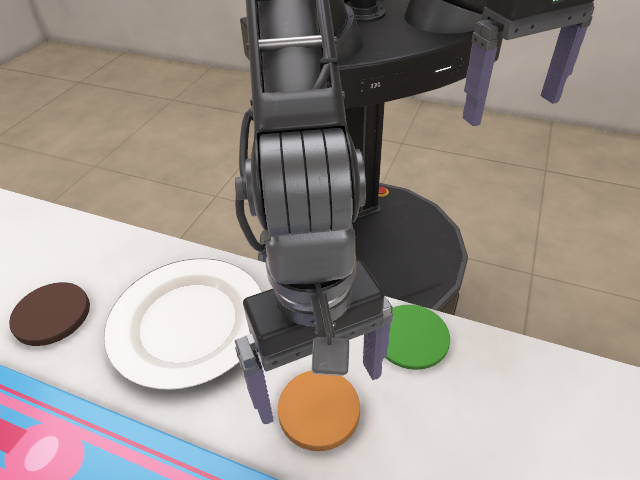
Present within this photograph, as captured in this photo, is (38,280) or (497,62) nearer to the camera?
(38,280)

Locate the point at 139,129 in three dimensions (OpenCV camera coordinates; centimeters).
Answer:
(-85.2, -52.2, 236.5)

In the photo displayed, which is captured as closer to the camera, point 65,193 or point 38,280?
point 38,280

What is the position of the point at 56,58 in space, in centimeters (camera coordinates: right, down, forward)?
(-155.3, -107.0, 295.3)

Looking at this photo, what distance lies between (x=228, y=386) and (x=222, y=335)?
0.069 meters

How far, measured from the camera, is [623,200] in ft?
6.234

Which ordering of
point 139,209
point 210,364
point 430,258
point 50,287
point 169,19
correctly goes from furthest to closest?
point 169,19 > point 139,209 > point 430,258 > point 50,287 > point 210,364

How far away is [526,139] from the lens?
2209mm

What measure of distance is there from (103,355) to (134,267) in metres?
0.145

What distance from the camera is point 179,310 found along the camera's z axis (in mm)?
650

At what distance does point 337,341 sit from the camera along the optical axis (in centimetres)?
33.4

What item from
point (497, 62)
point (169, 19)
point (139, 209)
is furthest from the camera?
point (169, 19)

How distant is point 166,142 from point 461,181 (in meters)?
1.311

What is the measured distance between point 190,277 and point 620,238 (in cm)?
163.5

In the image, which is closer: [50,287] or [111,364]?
[111,364]

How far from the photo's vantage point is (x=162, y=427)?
1.781ft

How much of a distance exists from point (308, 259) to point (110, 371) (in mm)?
377

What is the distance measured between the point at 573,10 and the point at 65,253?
0.728 meters

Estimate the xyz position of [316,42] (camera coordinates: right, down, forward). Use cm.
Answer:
(-0.2, -13.7, 34.8)

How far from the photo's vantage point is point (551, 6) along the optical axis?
0.522 meters

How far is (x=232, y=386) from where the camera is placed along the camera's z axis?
57.5cm

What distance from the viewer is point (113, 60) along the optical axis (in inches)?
114.57

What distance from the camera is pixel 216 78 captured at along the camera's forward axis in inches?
106.71
